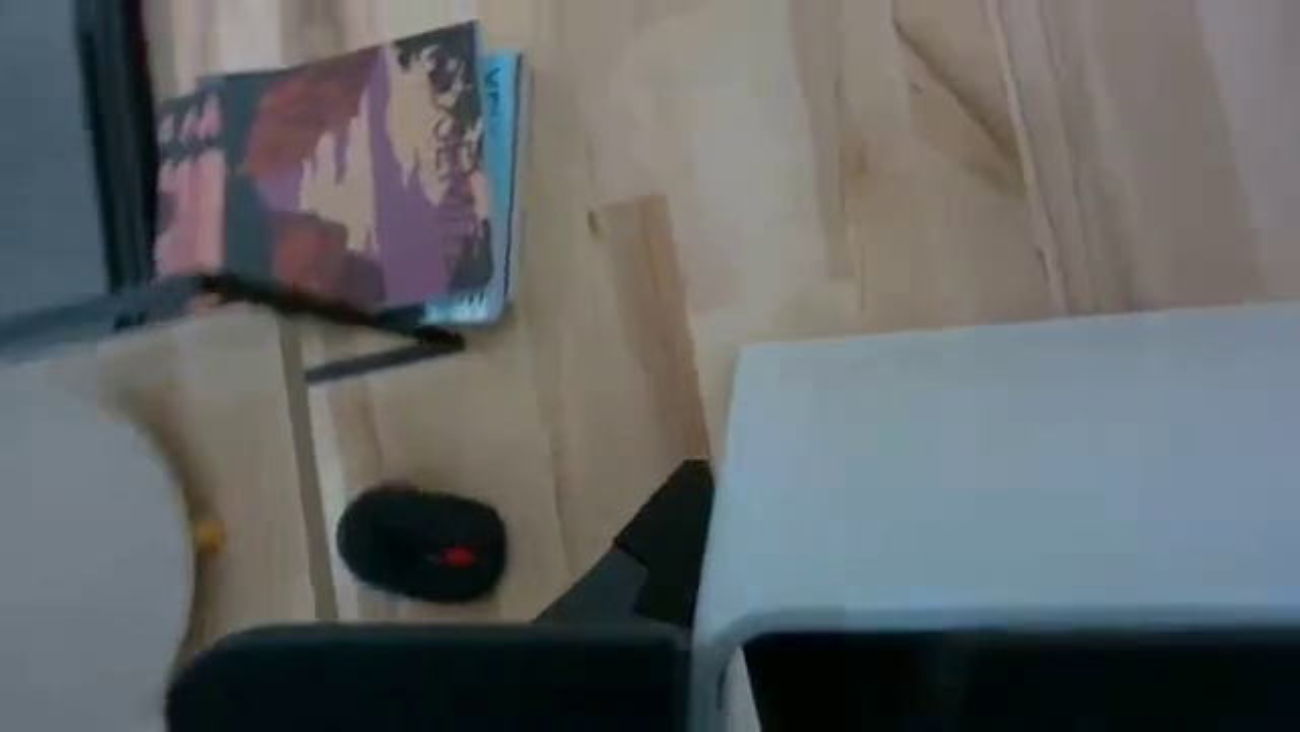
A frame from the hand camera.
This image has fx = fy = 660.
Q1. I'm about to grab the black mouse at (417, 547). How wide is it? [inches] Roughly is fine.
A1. 2 inches

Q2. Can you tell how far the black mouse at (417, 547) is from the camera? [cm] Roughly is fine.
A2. 36 centimeters

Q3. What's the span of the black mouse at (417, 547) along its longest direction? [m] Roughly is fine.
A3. 0.10 meters

